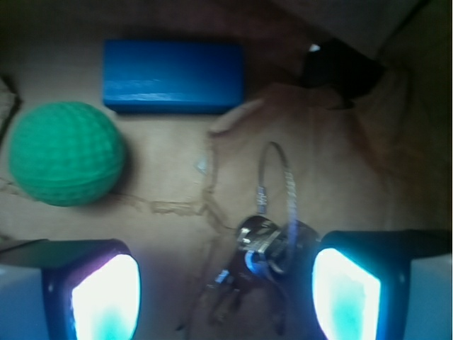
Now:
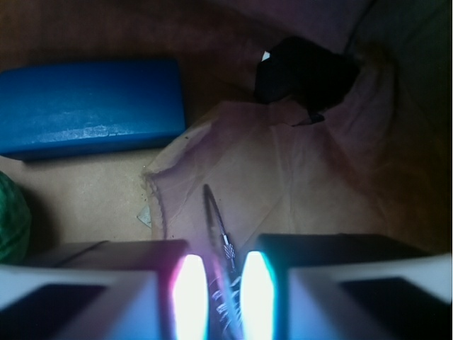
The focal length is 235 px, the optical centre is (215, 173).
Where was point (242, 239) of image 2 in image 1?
[271, 193]
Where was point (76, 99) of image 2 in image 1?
[163, 70]
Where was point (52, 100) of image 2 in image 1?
[146, 68]
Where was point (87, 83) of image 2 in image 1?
[172, 58]
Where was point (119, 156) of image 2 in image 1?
[187, 117]
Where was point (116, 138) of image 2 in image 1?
[189, 103]
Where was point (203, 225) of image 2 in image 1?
[243, 178]
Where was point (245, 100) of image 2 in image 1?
[291, 83]
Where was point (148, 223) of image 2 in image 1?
[204, 170]
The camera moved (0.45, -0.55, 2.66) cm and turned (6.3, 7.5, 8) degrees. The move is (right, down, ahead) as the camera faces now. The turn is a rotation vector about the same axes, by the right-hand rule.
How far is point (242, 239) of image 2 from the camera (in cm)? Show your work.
Same point in image 1: (271, 193)
Lens distortion: small
With the camera's turn undone = (271, 193) rotated by (-6.3, -7.5, -8) degrees = (244, 213)
Shift in y = 213 − 239 = -26 px
Pixels from centre = 213 − 173 = 40 px
Depth = (focal length × move down − pixels from centre × move ahead) ÷ shift = (235 × (-0.55) − 40 × 2.66) ÷ (-26) = (-129.25 − 106.4) ÷ (-26) = -235.65 ÷ (-26) = 9.1 cm
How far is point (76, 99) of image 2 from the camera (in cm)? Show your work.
Same point in image 1: (163, 70)
Lens distortion: too large to triangulate
Depth ≈ 7.4 cm
